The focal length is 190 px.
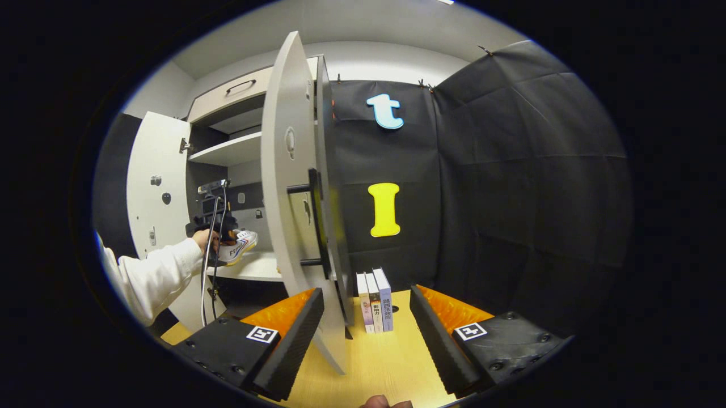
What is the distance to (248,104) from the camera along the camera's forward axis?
41.4 centimetres

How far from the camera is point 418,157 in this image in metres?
1.004

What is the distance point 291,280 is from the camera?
17.2 centimetres

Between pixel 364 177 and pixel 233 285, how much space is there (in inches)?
35.44

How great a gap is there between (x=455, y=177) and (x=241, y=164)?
109.1 cm

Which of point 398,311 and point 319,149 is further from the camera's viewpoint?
point 398,311

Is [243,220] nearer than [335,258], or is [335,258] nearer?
[335,258]

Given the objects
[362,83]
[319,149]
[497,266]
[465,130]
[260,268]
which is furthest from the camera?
[362,83]

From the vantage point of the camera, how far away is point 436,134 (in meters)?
1.009

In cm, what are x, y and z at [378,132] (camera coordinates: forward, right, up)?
(95.4, 8.3, 49.4)

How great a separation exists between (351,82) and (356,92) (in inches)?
4.18

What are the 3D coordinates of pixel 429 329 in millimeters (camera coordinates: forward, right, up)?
(83, 40, -84)

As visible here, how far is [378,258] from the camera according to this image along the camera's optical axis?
1.022m

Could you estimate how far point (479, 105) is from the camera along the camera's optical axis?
0.620m

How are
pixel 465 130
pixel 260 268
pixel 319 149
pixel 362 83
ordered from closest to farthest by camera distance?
pixel 319 149 < pixel 260 268 < pixel 465 130 < pixel 362 83

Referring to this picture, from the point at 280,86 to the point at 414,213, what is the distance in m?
0.984

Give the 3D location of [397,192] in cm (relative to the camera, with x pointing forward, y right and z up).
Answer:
(100.4, 19.0, 9.9)

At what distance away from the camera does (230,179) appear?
2.165 feet

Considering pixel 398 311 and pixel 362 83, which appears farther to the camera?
pixel 362 83

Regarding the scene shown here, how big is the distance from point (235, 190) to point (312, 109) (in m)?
0.563

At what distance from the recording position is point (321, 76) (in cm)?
38.2

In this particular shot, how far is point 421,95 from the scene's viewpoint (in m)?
0.979

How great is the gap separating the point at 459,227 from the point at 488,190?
0.313 m
